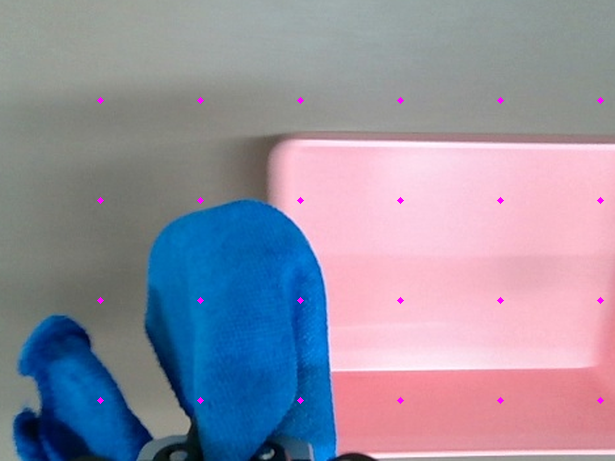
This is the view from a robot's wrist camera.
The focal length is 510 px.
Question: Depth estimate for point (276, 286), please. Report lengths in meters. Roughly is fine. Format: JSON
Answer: {"answer_m": 0.13}

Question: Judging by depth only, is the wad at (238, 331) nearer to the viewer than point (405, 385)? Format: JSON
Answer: {"answer": true}

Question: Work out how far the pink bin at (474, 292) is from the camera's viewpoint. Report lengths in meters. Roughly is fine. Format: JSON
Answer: {"answer_m": 0.45}

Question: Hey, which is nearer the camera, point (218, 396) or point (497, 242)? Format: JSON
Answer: {"answer": "point (218, 396)"}

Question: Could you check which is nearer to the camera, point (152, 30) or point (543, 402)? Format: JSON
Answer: {"answer": "point (152, 30)"}

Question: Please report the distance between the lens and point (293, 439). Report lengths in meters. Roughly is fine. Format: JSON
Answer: {"answer_m": 0.13}

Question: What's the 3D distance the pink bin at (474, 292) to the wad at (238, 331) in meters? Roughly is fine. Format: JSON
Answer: {"answer_m": 0.36}

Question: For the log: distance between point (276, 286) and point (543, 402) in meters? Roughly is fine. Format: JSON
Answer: {"answer_m": 0.41}

